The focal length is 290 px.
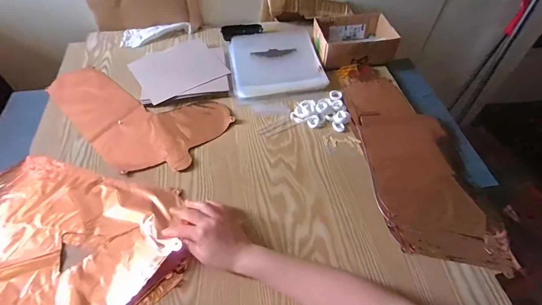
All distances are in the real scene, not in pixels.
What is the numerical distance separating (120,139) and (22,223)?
0.702 ft

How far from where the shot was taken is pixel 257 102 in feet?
2.213

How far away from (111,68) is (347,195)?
0.640 meters

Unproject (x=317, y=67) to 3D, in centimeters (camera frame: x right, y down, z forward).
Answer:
(11.5, -20.8, 72.0)

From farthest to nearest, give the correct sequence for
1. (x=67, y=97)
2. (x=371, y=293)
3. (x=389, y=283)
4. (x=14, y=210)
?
(x=67, y=97)
(x=14, y=210)
(x=389, y=283)
(x=371, y=293)

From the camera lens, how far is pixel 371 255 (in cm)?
47.0

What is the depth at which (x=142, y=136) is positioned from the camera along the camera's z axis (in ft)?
2.004

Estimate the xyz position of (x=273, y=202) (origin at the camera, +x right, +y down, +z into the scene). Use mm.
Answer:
(5, 89, 528)

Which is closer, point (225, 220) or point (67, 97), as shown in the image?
point (225, 220)

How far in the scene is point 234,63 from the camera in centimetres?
73.1

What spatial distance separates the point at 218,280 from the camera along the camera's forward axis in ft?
1.439

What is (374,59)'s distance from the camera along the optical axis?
735 millimetres

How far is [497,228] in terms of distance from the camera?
0.522m

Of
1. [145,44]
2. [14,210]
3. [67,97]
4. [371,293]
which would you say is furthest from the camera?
[145,44]

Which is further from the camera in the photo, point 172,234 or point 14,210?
point 14,210

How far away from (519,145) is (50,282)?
1126 mm

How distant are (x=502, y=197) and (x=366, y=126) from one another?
283 mm

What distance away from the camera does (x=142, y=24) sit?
2.743ft

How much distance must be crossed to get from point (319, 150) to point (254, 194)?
0.165 m

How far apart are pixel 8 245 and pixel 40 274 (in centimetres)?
8.8

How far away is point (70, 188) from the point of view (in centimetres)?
53.5

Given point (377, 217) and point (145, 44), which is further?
point (145, 44)

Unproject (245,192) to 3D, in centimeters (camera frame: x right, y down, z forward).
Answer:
(-4.7, 7.3, 53.8)
